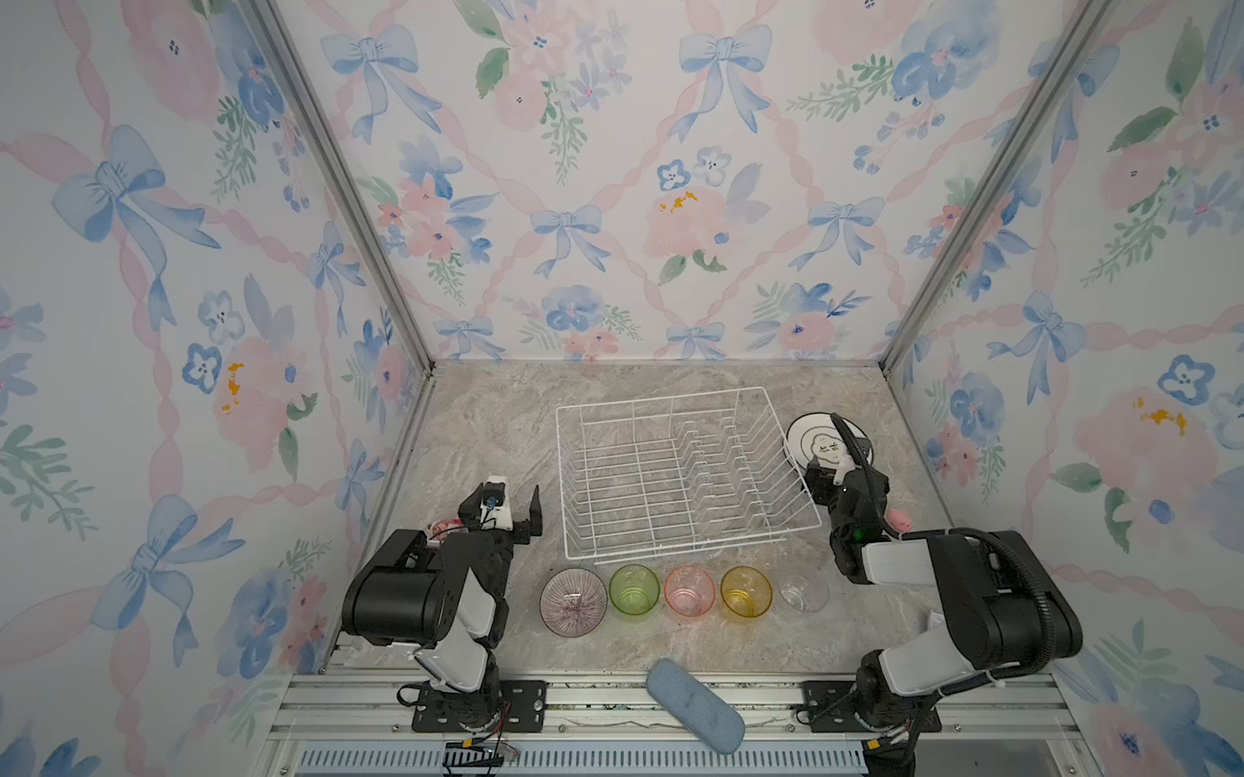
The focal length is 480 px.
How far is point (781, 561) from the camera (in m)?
0.908
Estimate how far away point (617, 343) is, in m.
1.224
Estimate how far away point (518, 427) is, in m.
1.106
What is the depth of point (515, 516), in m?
0.963
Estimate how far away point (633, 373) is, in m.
1.212
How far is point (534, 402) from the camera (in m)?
1.155
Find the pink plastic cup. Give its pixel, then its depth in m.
(690, 591), 0.863 m
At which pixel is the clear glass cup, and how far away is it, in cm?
(799, 593), 86.6 cm
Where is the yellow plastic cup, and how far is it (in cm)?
(746, 592), 85.8 cm
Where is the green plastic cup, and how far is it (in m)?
(635, 588), 0.863 m
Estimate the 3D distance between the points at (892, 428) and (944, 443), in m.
0.106
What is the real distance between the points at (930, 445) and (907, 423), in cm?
7.8
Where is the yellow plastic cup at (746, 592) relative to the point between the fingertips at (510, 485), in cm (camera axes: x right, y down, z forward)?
42.7, 18.4, -3.0
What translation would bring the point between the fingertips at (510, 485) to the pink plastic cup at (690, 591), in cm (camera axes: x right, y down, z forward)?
32.7, 18.5, -2.5
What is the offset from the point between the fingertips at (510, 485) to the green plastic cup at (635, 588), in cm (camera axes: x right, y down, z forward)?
22.9, 18.0, -2.5
